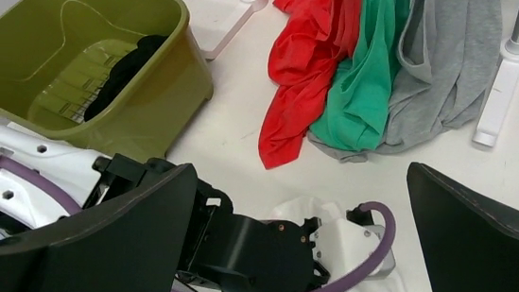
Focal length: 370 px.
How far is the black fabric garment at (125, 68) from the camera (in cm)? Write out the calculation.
Actual size ≈ 19.1 cm
Opposite edges: (84, 116), (155, 35)
Size in the image = sqrt((155 - 84)^2 + (116 - 35)^2) = 108 px
Depth = focal length * actual size / size in the image = 370 * 19.1 / 108 = 65.4 cm
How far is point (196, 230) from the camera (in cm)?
27.5
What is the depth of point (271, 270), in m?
0.242
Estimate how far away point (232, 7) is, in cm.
81.1
